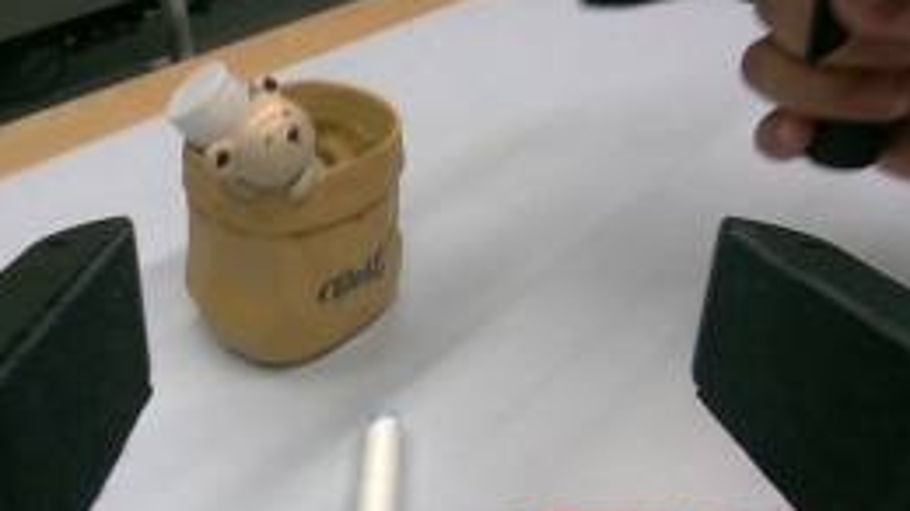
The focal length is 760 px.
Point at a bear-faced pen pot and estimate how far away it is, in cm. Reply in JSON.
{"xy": [292, 253], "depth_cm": 25.3}
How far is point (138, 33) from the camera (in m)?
2.301
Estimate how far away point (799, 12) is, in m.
0.228
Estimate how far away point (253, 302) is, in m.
0.266
